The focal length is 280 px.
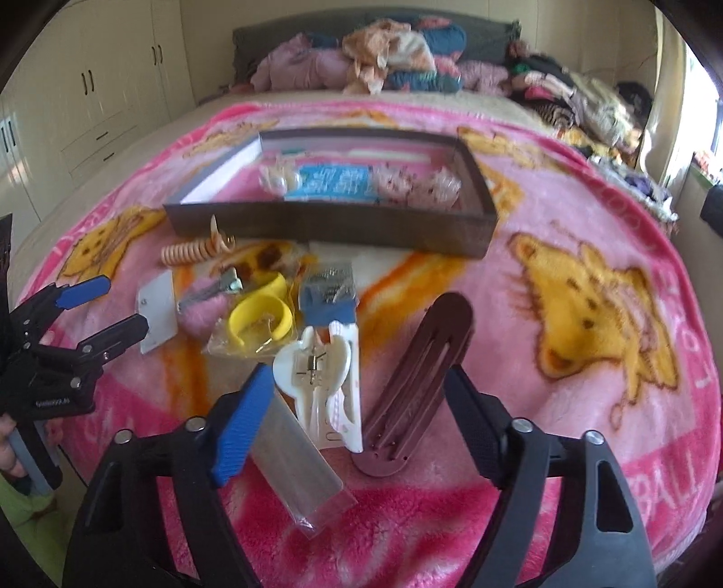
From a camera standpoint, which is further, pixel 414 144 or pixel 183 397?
pixel 414 144

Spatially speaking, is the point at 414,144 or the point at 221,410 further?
the point at 414,144

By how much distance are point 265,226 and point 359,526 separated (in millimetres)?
217

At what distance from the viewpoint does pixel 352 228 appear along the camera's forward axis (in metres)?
0.205

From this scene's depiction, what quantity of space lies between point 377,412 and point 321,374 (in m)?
0.041

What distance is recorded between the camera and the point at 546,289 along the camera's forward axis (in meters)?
0.180

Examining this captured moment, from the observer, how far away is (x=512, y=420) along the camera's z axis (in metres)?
0.068

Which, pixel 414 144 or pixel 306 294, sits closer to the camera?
pixel 306 294

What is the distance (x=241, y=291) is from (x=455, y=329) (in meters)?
0.129

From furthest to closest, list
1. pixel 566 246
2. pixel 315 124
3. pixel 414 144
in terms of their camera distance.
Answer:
pixel 315 124
pixel 414 144
pixel 566 246

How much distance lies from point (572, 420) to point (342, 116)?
2.071 ft

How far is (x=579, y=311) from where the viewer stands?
16.4cm

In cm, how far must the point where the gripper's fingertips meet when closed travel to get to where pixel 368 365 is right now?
2.8

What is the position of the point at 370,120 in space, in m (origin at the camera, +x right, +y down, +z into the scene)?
(0.024, -0.365, 0.492)

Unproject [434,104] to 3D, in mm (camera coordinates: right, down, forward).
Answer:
(247, -630, 728)

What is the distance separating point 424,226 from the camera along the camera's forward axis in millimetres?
194

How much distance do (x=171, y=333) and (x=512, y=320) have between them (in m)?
0.232

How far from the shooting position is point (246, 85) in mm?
1370

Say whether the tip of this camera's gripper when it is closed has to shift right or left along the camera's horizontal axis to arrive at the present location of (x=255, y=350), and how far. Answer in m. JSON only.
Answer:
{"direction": "left", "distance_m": 0.054}

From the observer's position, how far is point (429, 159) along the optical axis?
0.339 metres

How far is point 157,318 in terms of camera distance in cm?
16.5

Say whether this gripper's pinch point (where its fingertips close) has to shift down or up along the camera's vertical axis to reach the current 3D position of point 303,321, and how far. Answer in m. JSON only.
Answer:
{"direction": "up", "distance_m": 0.023}

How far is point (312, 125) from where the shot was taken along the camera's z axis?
1.566 feet

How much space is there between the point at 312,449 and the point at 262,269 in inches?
5.57

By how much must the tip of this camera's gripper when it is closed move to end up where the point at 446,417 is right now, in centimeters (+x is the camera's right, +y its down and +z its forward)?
(4.5, 2.6, 0.2)

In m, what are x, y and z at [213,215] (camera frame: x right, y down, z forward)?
(-0.127, -0.072, 0.212)

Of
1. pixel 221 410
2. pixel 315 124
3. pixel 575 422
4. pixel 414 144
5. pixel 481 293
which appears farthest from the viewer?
pixel 315 124
